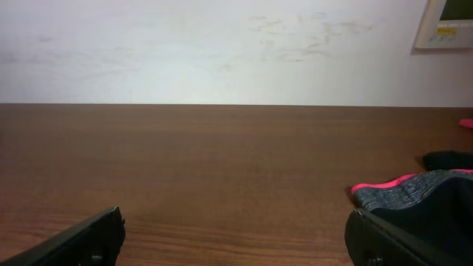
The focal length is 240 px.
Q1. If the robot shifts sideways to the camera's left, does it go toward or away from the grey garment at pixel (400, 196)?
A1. Away from.

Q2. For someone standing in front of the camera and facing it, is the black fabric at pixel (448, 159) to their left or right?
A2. Left.

